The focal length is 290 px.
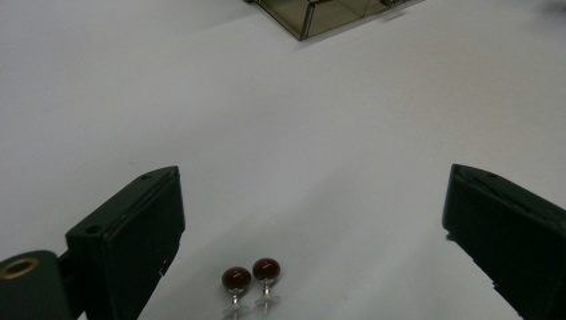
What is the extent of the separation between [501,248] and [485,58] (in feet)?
0.829

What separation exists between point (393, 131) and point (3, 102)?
0.231 meters

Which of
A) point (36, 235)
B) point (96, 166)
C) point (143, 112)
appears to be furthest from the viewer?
point (143, 112)

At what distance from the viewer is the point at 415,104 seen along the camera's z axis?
20.7 centimetres

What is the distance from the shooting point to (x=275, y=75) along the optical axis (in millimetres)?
206

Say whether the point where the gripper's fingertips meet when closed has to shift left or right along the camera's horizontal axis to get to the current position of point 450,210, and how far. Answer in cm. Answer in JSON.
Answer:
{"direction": "right", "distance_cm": 4.1}

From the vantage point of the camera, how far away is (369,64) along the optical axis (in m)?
0.228

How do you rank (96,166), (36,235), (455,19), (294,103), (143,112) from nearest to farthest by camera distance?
(36,235) → (96,166) → (143,112) → (294,103) → (455,19)

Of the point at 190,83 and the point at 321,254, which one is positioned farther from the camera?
the point at 190,83

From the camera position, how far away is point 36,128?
155 mm

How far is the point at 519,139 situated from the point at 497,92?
50 mm

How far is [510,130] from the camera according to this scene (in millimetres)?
204

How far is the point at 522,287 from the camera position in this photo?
0.217 feet

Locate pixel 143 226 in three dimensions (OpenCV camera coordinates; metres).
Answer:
(-0.034, 0.016, 0.070)

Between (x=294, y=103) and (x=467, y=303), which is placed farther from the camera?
(x=294, y=103)

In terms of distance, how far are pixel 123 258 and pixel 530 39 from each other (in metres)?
0.392

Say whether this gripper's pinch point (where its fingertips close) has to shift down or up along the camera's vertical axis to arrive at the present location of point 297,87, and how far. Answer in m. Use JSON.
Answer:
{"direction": "up", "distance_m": 0.058}

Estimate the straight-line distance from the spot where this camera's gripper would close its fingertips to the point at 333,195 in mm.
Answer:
45

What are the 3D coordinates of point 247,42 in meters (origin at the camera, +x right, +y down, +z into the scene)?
(-0.028, -0.092, 0.224)

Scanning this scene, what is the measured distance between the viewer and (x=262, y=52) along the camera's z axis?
220 millimetres

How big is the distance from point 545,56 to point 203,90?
0.316 metres

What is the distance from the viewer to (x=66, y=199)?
0.135m

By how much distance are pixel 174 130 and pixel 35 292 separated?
123mm

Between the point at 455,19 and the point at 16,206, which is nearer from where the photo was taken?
the point at 16,206

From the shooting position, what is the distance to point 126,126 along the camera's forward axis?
0.163m

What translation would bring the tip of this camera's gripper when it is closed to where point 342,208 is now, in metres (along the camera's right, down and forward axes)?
(0.021, 0.018, 0.037)

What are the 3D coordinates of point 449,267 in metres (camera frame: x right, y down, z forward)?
(0.080, 0.052, 0.139)
